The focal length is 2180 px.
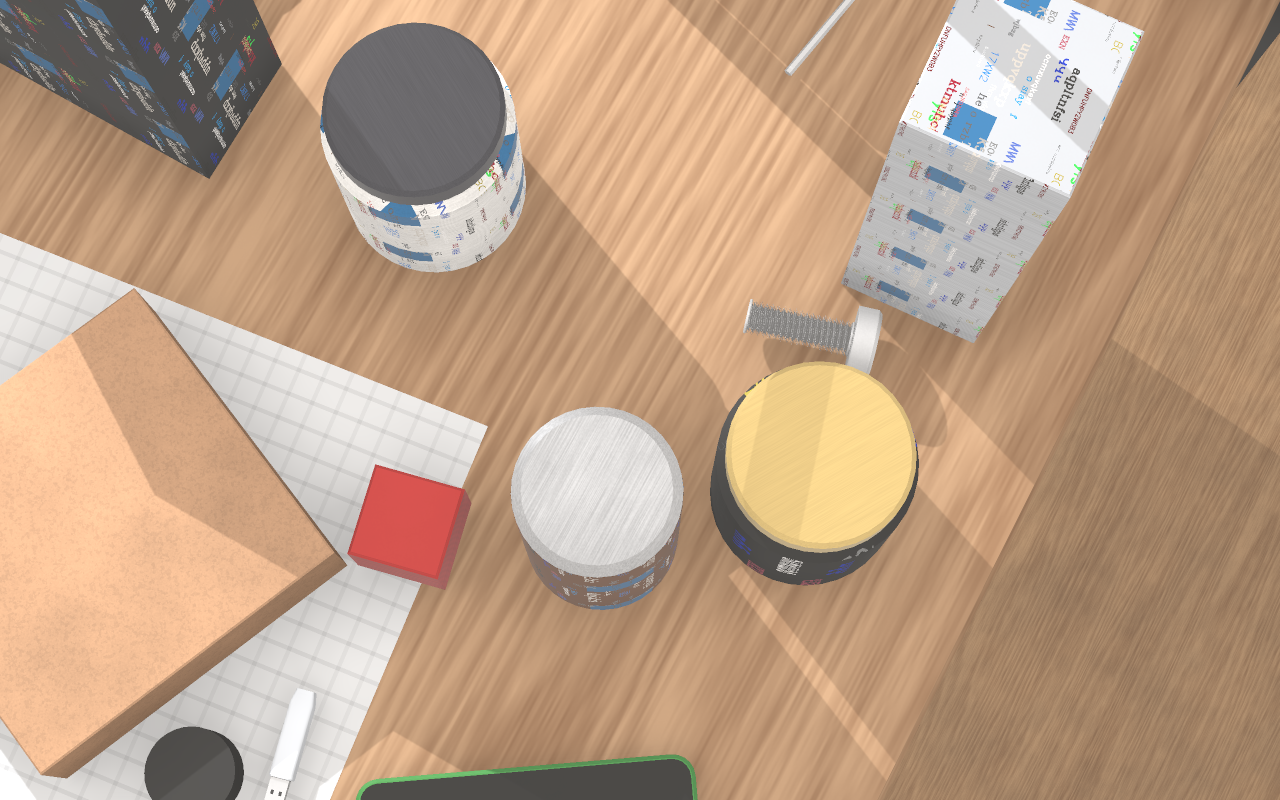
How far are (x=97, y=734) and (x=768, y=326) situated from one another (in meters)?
0.330

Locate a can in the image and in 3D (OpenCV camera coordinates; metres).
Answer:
(598,506), at (-0.016, 0.040, 0.827)

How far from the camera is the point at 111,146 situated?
0.983 metres

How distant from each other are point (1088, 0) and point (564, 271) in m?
0.272

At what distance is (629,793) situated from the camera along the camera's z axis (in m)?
0.917

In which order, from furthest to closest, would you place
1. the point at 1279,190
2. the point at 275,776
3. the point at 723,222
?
the point at 1279,190 → the point at 723,222 → the point at 275,776

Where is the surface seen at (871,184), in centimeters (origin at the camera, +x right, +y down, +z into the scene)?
(10.4, -9.7, 98.0)

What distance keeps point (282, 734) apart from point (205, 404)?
0.469ft

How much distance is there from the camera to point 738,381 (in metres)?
0.961

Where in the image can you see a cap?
(194, 766)

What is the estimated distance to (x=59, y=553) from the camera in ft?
2.957

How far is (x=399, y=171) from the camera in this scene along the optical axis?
86.5 centimetres

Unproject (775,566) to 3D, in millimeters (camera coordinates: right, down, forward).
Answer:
(56, 69, 898)

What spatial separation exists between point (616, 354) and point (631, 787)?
18.9cm

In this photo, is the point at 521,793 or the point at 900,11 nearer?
the point at 521,793

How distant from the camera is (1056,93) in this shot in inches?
29.80

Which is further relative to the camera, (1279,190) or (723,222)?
(1279,190)

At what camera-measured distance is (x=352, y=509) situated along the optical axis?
949 millimetres

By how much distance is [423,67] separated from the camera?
87.4 cm
